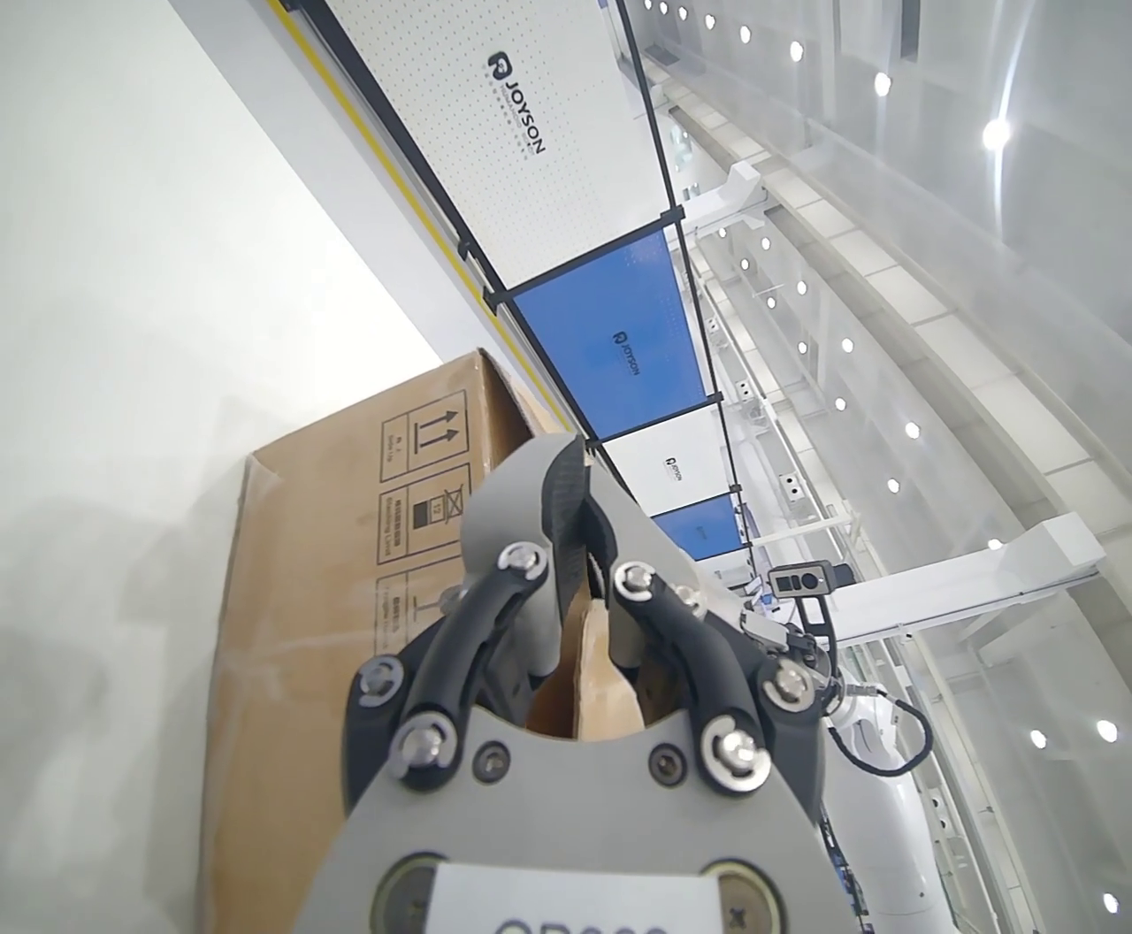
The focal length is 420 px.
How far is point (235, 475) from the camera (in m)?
0.231
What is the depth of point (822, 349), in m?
8.443
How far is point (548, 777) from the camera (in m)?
0.063
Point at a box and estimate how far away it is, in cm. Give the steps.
Position in the image: (348, 536)
Opposite edges: (203, 819), (444, 366)
Span in pixels = sqrt((444 - 203)^2 + (819 - 366)^2) = 513 px
Actual span: about 22.3 cm
Depth = focal length * actual span / span in pixels = 420 * 22.3 / 513 = 18.3 cm
